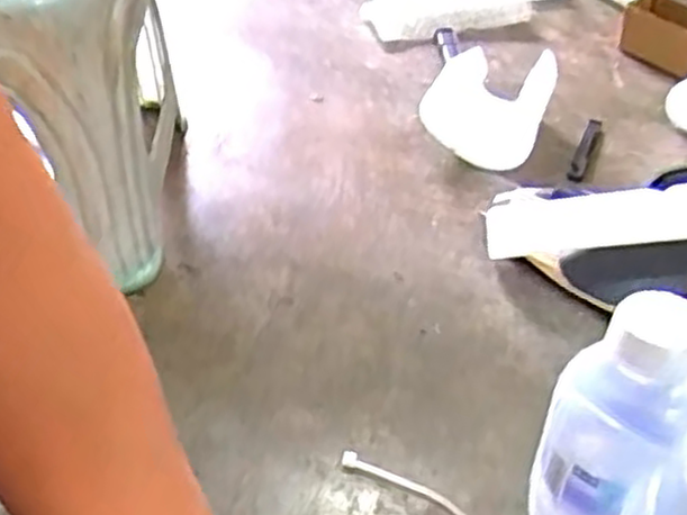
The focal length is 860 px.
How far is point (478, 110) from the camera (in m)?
0.809
